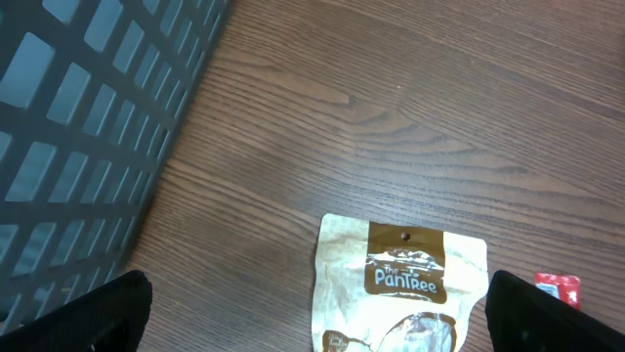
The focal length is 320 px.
Question: Which way must you shift to be aligned with the tan Pantree pouch: left or right?
Answer: Right, as far as I can tell.

Question: Tell me the along-axis distance from the gripper's tips to the red packet. Give it in meters.
Answer: Something like 0.152 m.

Question: Say the depth of the tan Pantree pouch. Give it in meters.
Answer: 0.283 m.

Question: How far do the fingertips need to slide left or right to match up with the red packet (meters)?
Answer: Approximately 0.235 m to the right.

